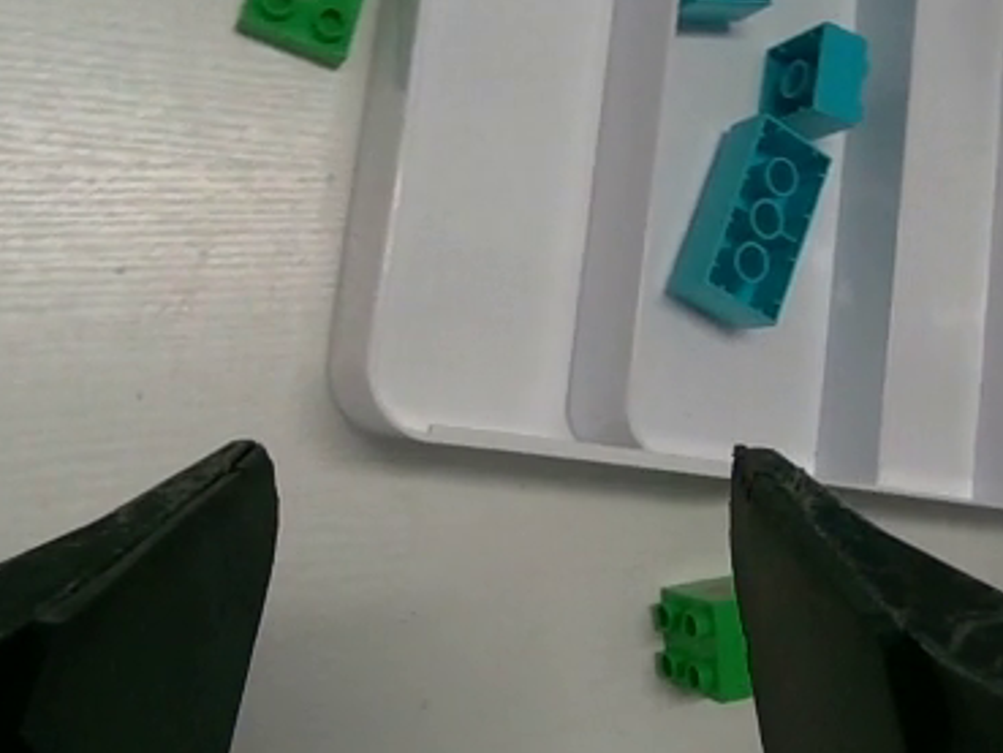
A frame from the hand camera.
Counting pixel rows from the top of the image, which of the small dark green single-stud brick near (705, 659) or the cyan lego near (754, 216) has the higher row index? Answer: the small dark green single-stud brick
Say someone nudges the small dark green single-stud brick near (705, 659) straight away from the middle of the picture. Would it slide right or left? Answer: right
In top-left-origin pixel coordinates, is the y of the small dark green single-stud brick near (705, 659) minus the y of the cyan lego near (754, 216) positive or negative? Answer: positive
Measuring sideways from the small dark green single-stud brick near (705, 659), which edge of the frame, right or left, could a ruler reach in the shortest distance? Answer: right
